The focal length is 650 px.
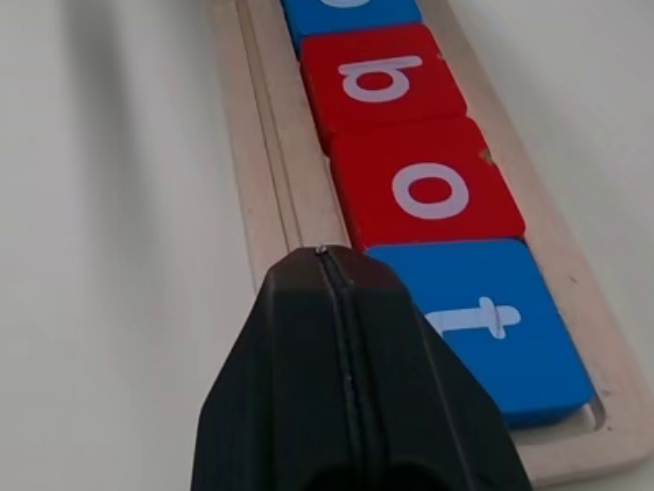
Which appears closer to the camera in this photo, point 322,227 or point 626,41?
point 322,227

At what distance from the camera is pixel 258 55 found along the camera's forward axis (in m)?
0.154

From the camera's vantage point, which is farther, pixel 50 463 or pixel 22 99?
pixel 22 99

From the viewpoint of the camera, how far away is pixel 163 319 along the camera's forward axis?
12.7 centimetres

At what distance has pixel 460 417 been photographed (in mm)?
67

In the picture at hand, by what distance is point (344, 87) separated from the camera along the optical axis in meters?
0.140

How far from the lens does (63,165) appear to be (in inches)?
5.72

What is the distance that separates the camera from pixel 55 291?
0.128 metres

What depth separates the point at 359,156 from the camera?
12.9 cm

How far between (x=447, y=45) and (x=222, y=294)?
0.276 feet

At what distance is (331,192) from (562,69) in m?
0.079

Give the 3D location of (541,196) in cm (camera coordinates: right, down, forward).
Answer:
(4.4, -1.0, 13.9)

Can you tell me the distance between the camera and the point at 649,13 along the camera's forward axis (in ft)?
0.608

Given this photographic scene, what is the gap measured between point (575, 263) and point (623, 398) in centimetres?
2.6

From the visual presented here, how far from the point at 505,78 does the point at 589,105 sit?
2.1 centimetres

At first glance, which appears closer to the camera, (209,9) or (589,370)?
(589,370)

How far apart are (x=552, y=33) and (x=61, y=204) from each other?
0.443 feet

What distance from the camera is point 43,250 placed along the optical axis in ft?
0.437

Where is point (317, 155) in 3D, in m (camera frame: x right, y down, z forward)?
(-0.002, -0.019, 0.135)

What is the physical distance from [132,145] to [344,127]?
0.170 ft

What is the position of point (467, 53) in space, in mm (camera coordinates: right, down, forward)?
(34, -47, 161)
